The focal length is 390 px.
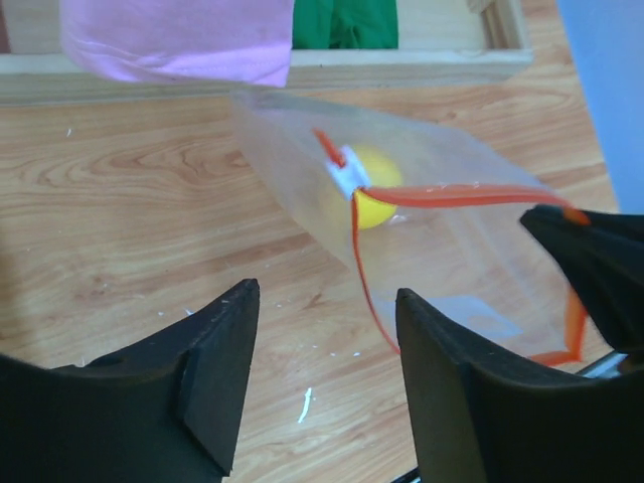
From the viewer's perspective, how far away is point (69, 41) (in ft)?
0.557

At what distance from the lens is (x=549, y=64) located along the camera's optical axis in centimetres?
57.1

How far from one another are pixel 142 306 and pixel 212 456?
0.907 ft

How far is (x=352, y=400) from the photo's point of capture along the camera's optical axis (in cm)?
39.8

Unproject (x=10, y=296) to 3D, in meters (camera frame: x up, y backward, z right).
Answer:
(-0.040, -0.305, -0.250)

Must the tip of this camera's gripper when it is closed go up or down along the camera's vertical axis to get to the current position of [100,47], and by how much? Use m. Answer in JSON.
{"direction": "up", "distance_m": 0.103}

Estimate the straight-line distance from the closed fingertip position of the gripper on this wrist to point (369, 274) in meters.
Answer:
0.276

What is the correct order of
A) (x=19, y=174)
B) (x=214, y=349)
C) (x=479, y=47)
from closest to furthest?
(x=214, y=349), (x=19, y=174), (x=479, y=47)

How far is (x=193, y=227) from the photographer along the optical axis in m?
0.362

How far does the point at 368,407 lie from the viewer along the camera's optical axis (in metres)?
0.404

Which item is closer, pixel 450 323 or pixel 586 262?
pixel 450 323

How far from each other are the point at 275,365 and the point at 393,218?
0.202 meters

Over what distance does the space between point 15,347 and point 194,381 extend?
1.026 ft

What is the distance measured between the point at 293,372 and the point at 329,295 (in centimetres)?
8.3

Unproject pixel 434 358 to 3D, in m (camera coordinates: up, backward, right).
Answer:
(-0.028, -0.096, 0.026)

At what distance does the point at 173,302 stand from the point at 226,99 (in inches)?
7.97

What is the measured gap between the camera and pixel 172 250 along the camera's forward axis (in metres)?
0.353

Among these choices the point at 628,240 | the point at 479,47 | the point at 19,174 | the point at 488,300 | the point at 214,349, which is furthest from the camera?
the point at 479,47

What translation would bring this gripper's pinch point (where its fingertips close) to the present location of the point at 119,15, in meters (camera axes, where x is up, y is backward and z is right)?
(0.107, 0.000, -0.080)

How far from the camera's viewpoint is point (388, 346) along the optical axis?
0.420 m

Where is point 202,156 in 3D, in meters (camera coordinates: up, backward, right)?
(0.084, -0.372, -0.119)

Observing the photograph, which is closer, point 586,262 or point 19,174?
point 586,262

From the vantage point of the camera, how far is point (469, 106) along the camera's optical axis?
19.78 inches

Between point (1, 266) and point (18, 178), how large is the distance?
7.2 cm

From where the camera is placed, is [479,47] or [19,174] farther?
[479,47]

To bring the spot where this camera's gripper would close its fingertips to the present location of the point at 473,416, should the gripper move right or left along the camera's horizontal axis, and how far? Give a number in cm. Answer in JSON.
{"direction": "right", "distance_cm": 2.7}

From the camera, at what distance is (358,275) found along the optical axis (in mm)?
416
